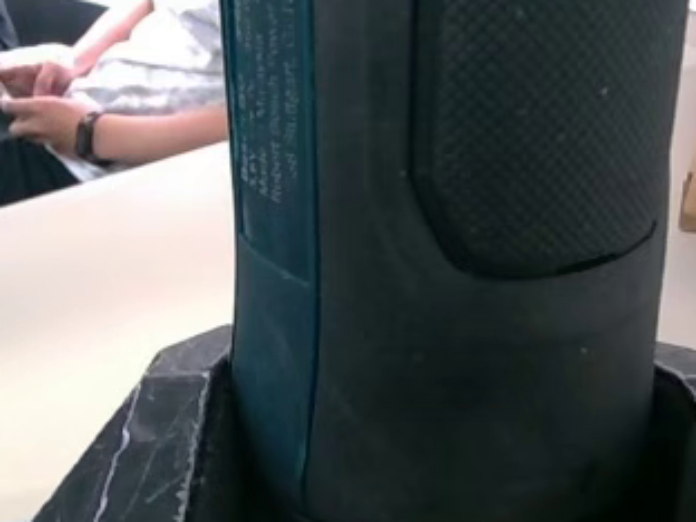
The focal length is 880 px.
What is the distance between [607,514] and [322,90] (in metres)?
0.043

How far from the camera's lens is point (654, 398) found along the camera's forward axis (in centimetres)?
7.8

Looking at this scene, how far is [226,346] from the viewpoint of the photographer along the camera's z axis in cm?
8.1

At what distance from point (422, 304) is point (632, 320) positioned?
0.058 feet

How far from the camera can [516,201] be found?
0.060 meters

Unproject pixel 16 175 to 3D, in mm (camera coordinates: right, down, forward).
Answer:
(-438, -114, 1165)

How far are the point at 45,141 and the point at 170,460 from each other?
1.151 metres

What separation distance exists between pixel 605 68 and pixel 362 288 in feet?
0.075

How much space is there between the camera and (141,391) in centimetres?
7.5

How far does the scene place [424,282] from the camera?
62 mm

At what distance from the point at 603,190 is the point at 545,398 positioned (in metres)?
0.016

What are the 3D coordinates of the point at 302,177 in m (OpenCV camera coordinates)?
(-0.003, -0.006, 0.063)

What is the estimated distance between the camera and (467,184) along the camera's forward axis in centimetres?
6.0

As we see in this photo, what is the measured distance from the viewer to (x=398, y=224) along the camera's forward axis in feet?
0.200

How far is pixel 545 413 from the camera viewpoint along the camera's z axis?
0.218 feet

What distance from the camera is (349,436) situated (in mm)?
68

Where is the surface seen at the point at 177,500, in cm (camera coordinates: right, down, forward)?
(-1.2, 1.7, 6.3)
